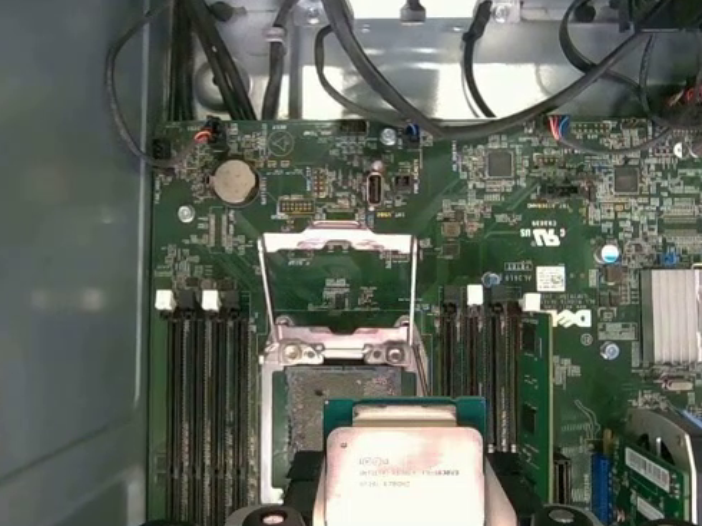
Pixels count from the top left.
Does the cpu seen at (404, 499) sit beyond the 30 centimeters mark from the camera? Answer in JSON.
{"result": false}

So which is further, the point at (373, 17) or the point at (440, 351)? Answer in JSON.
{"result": "point at (440, 351)"}

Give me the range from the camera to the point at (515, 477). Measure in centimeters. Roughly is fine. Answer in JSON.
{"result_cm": 14}

